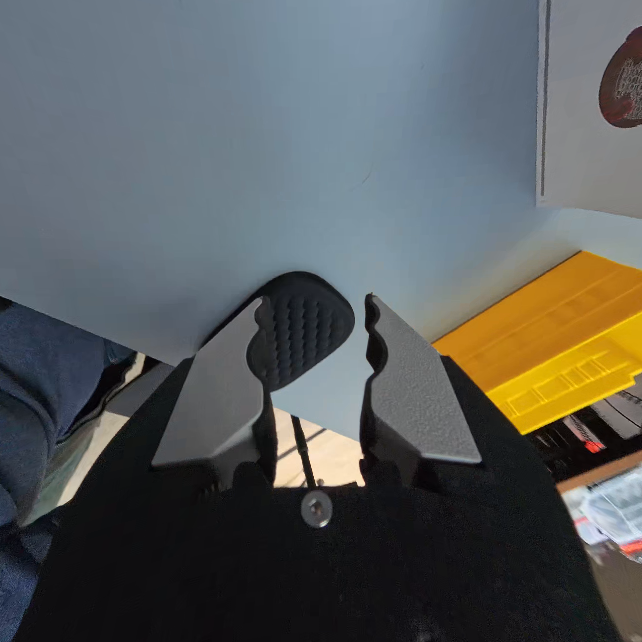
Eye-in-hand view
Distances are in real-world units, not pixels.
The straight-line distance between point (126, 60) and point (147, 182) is 7 cm.
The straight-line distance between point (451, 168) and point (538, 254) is 18 cm.
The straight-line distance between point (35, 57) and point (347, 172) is 20 cm.
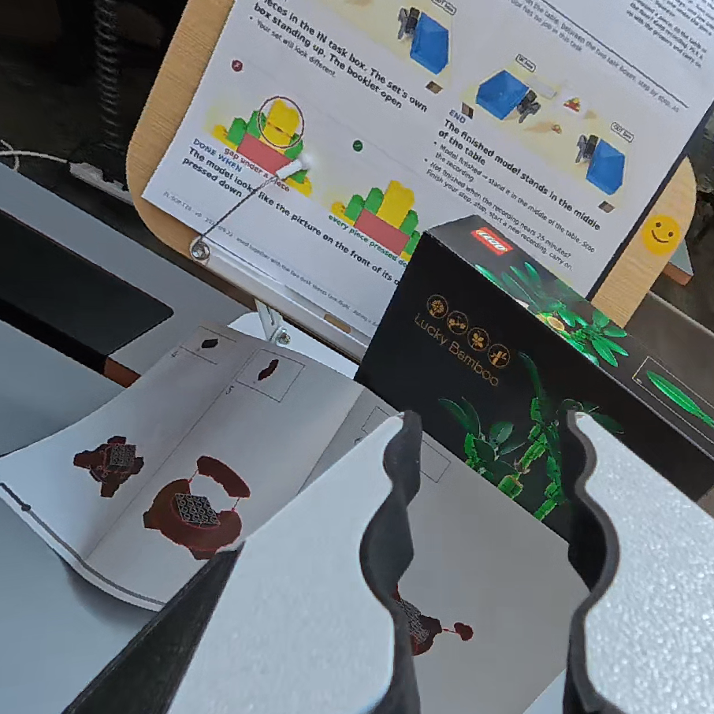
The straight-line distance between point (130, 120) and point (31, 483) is 252 cm.
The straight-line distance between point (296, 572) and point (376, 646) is 2 cm.
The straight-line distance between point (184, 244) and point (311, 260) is 9 cm.
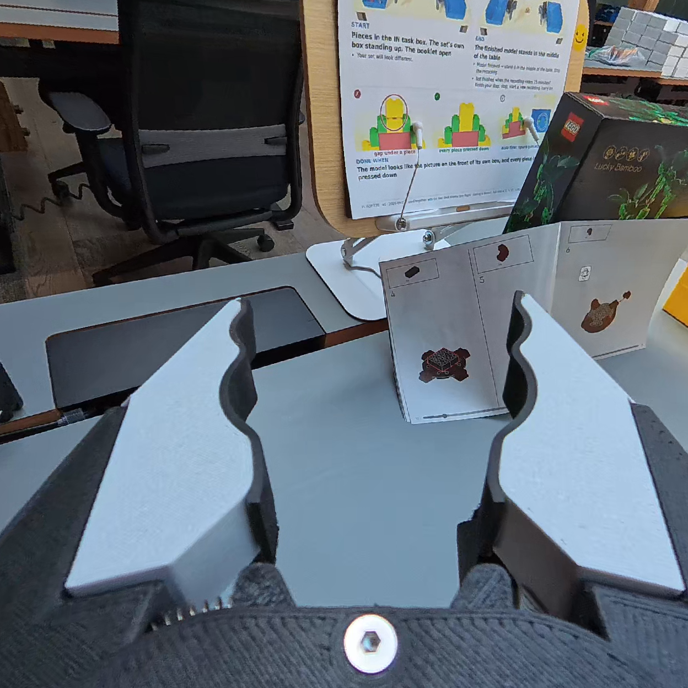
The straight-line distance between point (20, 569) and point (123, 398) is 39 cm.
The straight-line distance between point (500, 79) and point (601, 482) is 48 cm.
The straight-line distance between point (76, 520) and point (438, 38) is 45 cm.
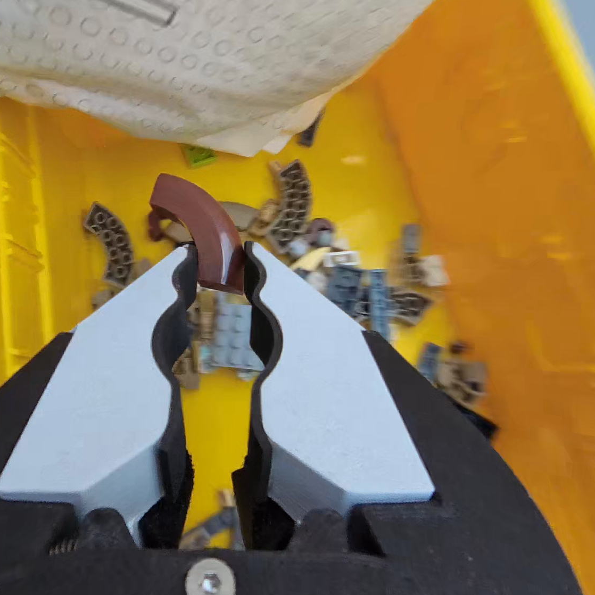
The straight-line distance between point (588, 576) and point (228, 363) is 16 cm.
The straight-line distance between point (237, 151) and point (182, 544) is 20 cm.
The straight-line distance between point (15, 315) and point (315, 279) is 14 cm.
